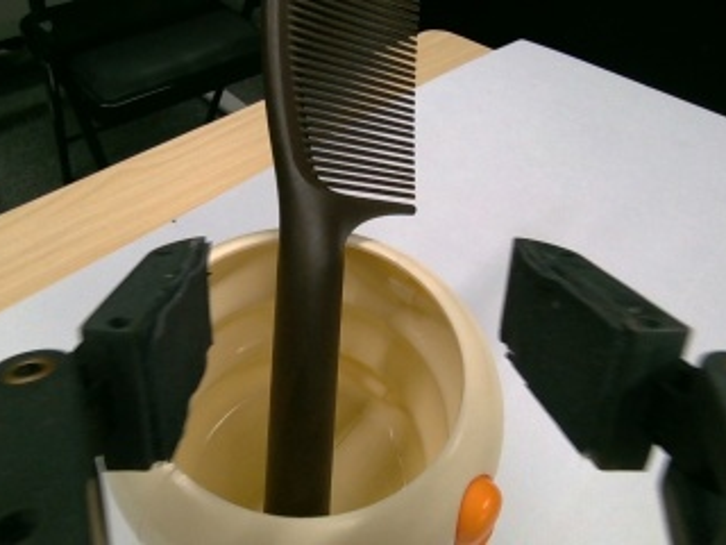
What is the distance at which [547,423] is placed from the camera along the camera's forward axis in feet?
0.730

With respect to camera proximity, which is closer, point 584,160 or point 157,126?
point 584,160

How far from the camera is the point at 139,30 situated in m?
0.913

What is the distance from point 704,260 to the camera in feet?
1.009

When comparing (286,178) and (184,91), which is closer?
(286,178)

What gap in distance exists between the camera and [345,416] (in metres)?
0.197

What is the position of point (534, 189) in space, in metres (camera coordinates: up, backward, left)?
(0.055, -0.336, -0.113)

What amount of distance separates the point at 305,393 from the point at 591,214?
27.9 cm

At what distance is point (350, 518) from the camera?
9.7 cm

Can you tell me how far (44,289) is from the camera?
0.240m

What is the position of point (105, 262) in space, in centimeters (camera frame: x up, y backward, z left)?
(0.6, -25.6, 14.0)

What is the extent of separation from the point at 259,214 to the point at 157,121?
4.330 feet

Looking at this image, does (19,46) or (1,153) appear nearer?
(1,153)

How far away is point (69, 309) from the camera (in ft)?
0.764

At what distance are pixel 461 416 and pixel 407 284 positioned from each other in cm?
4.4

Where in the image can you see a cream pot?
[343,375]

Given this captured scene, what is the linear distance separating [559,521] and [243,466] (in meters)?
0.123

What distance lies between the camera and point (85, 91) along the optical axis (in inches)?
30.99
